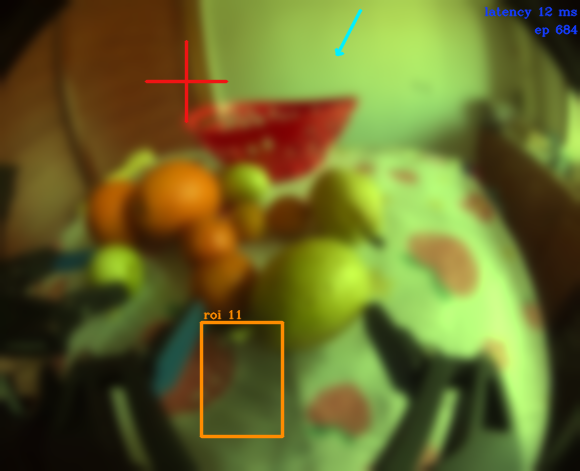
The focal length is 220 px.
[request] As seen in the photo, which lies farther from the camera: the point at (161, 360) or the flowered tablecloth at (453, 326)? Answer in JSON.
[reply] {"value": "flowered tablecloth at (453, 326)"}
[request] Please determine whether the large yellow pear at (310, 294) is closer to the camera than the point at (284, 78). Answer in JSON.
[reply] {"value": true}
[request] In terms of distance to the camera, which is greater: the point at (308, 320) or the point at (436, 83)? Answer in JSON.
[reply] {"value": "point at (436, 83)"}
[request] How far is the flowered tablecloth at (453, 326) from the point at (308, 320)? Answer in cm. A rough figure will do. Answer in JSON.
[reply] {"value_cm": 11}
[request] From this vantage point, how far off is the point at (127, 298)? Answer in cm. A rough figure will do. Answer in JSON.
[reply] {"value_cm": 13}
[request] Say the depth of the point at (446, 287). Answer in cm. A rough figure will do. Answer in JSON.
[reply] {"value_cm": 14}
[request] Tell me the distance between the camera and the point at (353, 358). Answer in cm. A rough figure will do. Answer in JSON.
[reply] {"value_cm": 11}
